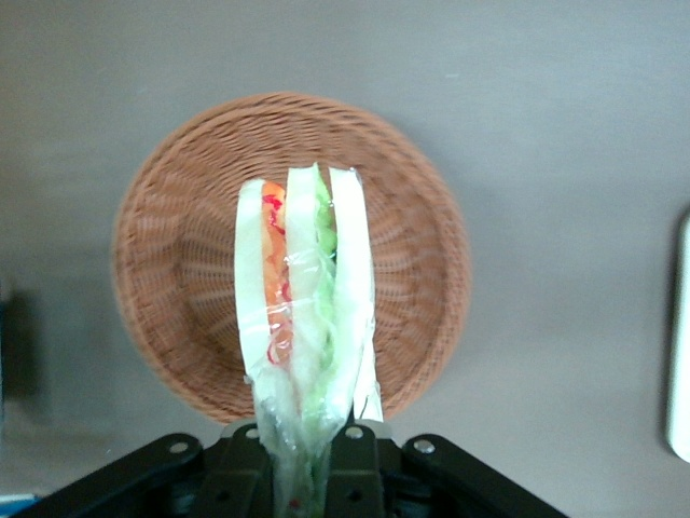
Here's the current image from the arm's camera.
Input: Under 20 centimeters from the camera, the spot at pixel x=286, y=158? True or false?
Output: false
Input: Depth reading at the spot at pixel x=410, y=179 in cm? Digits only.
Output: 31.9
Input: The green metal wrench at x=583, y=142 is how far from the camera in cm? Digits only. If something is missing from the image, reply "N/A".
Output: N/A
